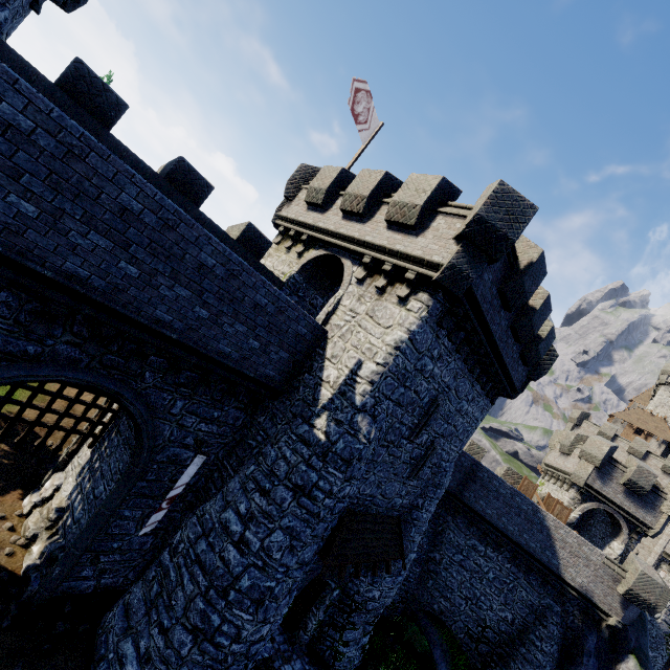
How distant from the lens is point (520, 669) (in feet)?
61.0

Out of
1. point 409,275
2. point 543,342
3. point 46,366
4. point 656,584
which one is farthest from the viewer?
point 656,584

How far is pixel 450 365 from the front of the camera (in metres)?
12.1

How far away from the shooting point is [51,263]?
6340 mm

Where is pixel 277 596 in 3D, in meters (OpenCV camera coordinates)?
(-1.52, 6.94, 8.91)

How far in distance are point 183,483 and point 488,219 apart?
1138 centimetres

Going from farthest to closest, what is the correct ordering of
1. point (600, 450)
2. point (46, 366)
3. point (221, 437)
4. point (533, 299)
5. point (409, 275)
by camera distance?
point (600, 450) > point (533, 299) > point (221, 437) > point (409, 275) > point (46, 366)

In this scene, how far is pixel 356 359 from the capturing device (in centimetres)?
1038

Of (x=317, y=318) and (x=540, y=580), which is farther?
(x=540, y=580)

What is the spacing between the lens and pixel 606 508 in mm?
23469

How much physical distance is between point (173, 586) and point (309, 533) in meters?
3.98

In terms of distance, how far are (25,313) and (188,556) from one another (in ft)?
24.6

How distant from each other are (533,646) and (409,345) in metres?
21.5

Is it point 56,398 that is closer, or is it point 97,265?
point 97,265

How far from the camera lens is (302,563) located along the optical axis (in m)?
9.35

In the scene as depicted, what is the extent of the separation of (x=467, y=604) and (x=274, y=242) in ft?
78.5

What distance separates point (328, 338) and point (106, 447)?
8288mm

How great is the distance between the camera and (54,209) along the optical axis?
19.9 ft

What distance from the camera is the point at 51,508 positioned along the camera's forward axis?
1098 cm

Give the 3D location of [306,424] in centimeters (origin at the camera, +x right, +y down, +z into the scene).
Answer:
(-88, 272, 1019)

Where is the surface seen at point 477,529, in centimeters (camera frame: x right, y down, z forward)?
(898, 1220, 2105)

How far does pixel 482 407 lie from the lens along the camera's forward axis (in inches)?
623

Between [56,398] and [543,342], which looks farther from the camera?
[543,342]
